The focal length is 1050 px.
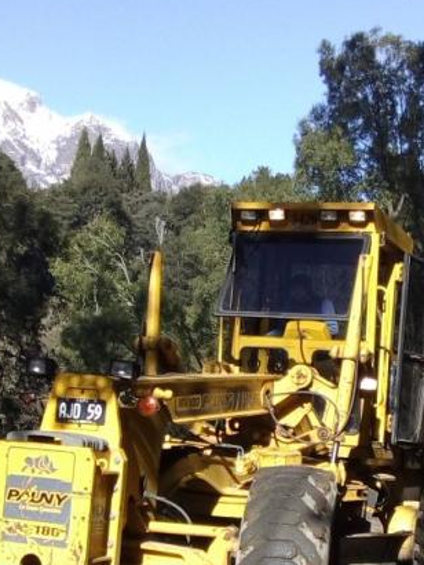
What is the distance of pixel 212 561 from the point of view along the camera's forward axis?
5.72 m

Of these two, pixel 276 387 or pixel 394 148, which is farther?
pixel 394 148

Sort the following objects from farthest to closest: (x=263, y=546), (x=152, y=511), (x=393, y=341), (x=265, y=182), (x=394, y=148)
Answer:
(x=265, y=182), (x=394, y=148), (x=393, y=341), (x=152, y=511), (x=263, y=546)

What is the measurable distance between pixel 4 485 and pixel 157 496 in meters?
1.12

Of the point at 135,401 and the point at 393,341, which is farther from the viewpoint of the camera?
the point at 393,341

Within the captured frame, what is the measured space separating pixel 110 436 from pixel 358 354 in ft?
7.52

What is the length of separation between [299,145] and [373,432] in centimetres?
2733

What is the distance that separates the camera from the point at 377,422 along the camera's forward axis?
764 centimetres

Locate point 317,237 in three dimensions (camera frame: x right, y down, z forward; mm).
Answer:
(777, -322, 7826)

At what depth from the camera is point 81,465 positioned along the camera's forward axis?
5333 millimetres

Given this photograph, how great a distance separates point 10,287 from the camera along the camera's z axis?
17.6 meters

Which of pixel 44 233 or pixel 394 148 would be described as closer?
pixel 44 233

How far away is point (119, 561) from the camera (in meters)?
5.64

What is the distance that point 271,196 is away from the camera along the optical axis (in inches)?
1443

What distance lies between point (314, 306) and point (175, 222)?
6650 cm

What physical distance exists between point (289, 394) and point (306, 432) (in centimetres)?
28

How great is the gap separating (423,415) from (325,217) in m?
2.11

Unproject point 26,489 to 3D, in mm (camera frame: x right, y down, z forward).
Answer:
(-973, 1086, 5412)

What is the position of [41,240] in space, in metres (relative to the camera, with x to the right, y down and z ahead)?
(-3.01, -0.72, 18.68)

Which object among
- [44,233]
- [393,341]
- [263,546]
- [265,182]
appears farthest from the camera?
[265,182]

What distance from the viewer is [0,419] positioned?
17.6 metres

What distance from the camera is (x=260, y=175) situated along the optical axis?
138 ft

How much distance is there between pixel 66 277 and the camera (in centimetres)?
2995
